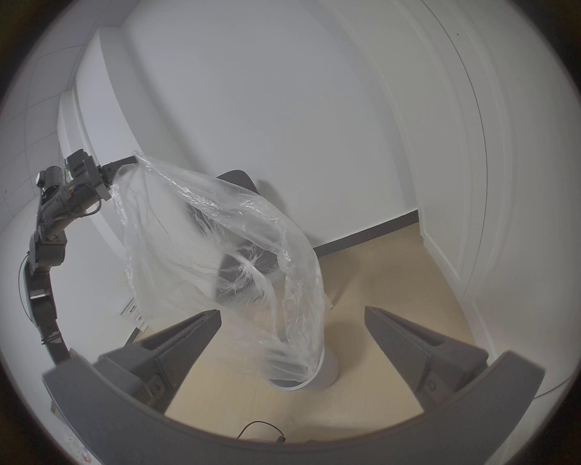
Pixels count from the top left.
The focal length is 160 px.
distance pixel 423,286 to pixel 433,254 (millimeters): 171
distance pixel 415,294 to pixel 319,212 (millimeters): 667
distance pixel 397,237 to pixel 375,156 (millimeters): 499
